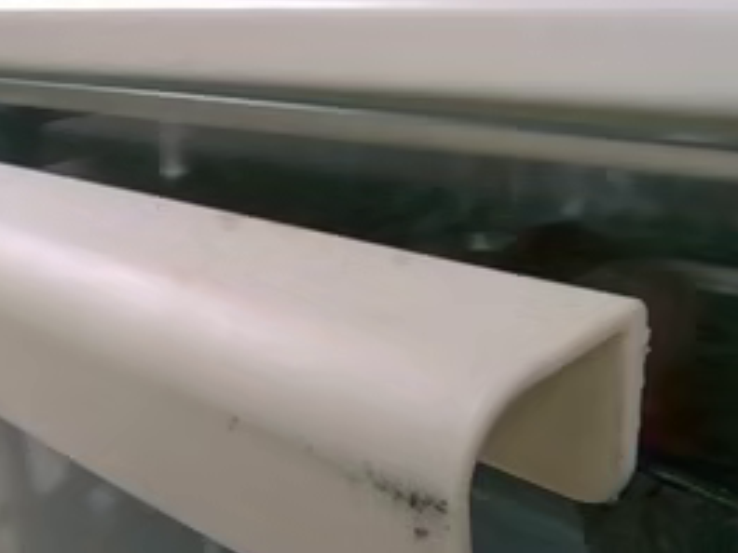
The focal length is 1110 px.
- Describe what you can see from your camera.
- A close-up shows a cream, hollow, rounded rail with dark specks near its open end, in front of a dark, glossy surface with another pale band running across the top.
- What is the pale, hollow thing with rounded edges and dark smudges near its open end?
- A cream-coloured channel-shaped rail or trim piece
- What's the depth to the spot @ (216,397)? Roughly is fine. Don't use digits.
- Ten centimetres
